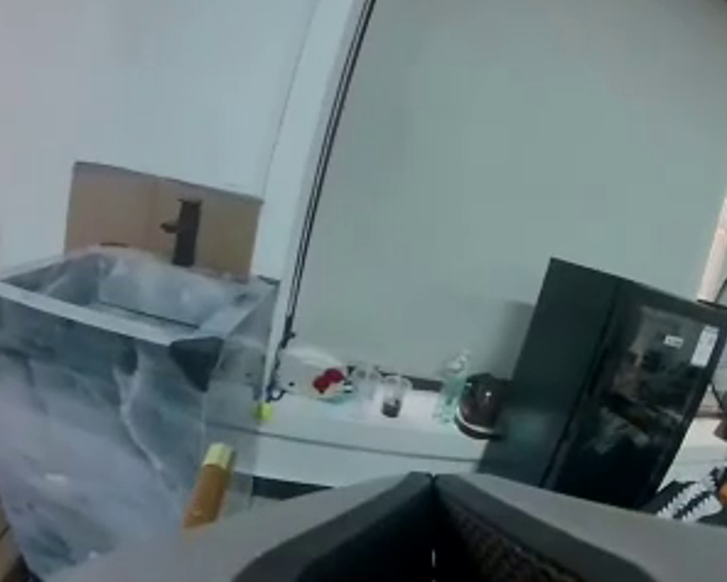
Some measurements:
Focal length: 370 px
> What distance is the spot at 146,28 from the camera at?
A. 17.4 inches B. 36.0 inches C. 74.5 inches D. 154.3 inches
B
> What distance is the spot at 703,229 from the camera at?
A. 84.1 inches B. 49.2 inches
B
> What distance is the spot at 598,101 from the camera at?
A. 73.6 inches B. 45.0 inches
B
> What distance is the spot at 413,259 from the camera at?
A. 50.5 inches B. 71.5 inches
A
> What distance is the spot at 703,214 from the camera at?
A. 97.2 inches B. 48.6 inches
B
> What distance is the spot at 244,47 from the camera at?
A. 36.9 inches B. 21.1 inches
A
